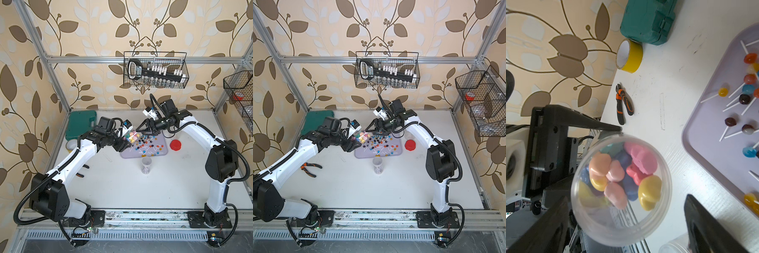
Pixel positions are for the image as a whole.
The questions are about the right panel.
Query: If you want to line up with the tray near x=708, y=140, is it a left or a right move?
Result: Right.
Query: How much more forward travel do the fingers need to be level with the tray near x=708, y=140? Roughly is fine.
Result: 16 cm.
